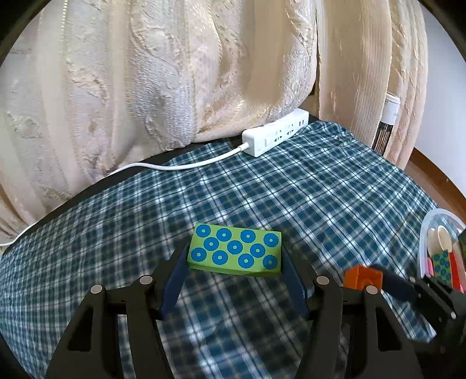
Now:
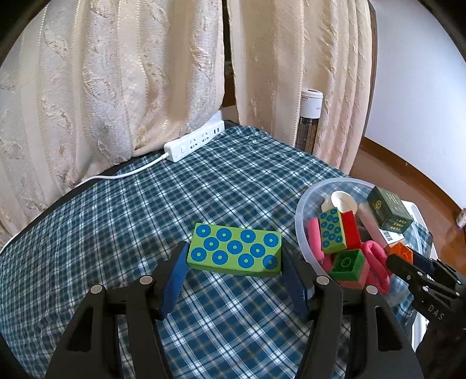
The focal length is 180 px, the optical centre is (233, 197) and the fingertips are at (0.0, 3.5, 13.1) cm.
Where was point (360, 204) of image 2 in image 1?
[454, 243]
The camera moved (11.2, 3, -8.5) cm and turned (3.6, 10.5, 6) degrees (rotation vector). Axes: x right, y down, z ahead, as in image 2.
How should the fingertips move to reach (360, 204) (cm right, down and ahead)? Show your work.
In image 1: (454, 243)
Lens distortion: too large to triangulate
Depth by eye ~ 23.3 cm
Right of the camera ~ 20.0 cm
Down from the camera ~ 1.1 cm
From the fingertips = (right, down, depth) - fingertips = (20.0, 1.1, 23.3) - (0.0, 3.5, 13.1) = (20.0, -2.4, 10.2) cm
Between the fingers? no
